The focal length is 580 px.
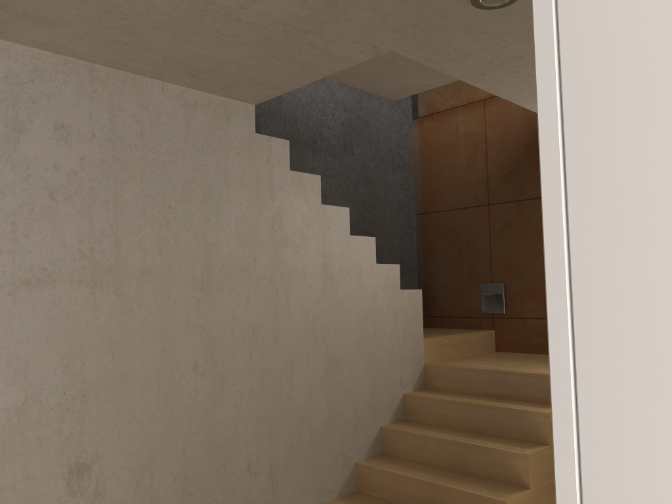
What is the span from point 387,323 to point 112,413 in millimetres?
1941

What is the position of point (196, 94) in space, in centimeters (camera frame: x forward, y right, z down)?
(303, -73, -82)

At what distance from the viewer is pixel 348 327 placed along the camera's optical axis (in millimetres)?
3712

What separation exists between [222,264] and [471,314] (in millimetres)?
2760

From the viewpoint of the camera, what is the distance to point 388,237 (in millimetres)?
5293

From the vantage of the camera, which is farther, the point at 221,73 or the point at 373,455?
the point at 373,455

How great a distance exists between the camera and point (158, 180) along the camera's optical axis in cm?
285

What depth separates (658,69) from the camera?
43cm

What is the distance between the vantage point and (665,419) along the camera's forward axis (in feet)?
1.36

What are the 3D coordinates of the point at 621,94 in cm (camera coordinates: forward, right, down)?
(44, 22, -12)

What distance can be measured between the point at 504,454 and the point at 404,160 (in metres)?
3.06

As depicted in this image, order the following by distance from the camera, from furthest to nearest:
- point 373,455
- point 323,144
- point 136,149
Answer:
point 323,144 > point 373,455 > point 136,149

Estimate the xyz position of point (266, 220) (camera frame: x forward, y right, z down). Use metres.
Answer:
(3.30, -0.40, -0.18)

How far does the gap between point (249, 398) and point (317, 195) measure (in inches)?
50.2

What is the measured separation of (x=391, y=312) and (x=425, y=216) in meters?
1.74

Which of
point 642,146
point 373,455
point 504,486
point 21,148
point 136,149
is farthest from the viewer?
point 373,455

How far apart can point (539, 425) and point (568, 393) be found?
317 cm

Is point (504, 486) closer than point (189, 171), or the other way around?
point (189, 171)

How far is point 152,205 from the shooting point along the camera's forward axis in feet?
9.24

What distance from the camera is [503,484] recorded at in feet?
10.5

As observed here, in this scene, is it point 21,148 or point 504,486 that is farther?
point 504,486

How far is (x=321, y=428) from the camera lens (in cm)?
349

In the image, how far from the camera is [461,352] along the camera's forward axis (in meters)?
4.58
